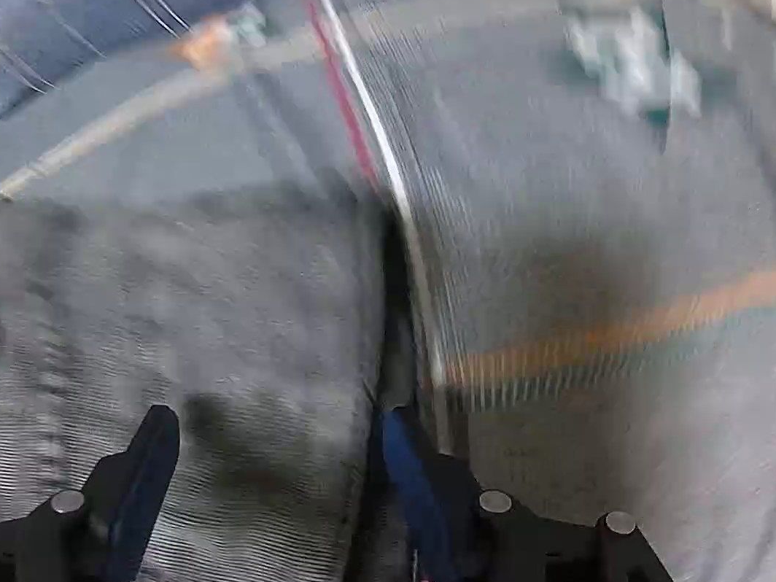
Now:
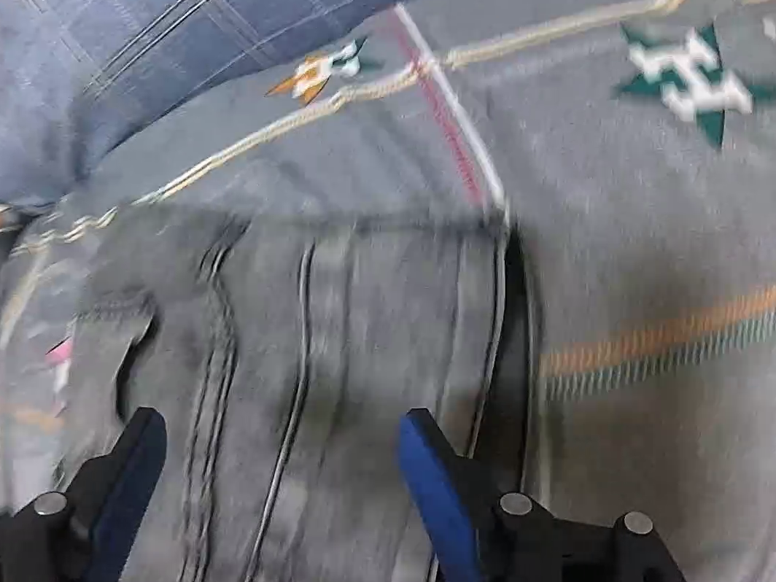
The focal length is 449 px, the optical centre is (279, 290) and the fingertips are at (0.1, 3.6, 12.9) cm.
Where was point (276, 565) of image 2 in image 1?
out of view
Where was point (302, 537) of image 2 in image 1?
[177, 576]
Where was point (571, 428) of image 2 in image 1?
[480, 442]
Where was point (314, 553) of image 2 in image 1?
out of view
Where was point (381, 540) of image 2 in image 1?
[265, 576]
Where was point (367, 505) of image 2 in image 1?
[243, 539]
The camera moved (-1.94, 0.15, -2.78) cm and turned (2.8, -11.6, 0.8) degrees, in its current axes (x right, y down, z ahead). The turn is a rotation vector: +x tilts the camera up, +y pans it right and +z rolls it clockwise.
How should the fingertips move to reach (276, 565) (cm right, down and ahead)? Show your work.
In image 1: out of view, so can't triangulate
Depth by eye ≈ 16.3 cm
Right of the camera ≈ -0.1 cm
Down from the camera ≈ 11.5 cm
Offset = (right, down, depth) − fingertips = (-0.1, 11.5, 16.3) − (0.1, 3.6, 12.9) = (-0.2, 7.9, 3.4) cm
If I closed now, would that point be between the fingertips? no
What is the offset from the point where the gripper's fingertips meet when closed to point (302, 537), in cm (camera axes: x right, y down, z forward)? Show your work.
In image 1: (177, 576)
Lens distortion: too large to triangulate
Depth by eye ≈ 16.4 cm
Right of the camera ≈ 1.0 cm
Down from the camera ≈ 10.1 cm
Offset = (right, down, depth) − fingertips = (1.0, 10.1, 16.4) − (0.1, 3.6, 12.9) = (0.9, 6.5, 3.5) cm
If I closed now, would that point be between the fingertips? no
